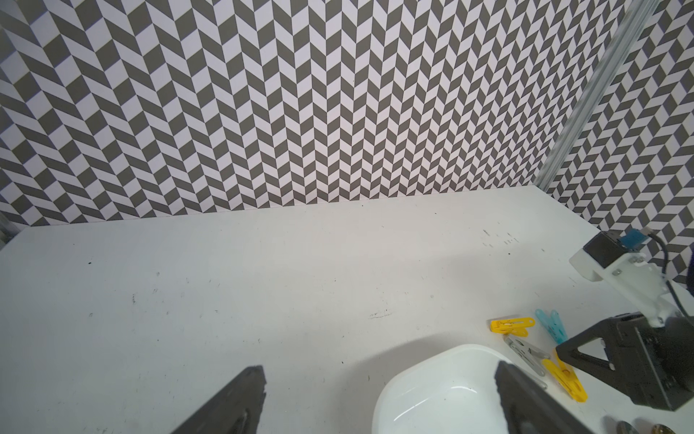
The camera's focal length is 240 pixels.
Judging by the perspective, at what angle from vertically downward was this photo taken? 54°
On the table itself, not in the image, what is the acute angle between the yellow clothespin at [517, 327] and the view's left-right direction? 2°
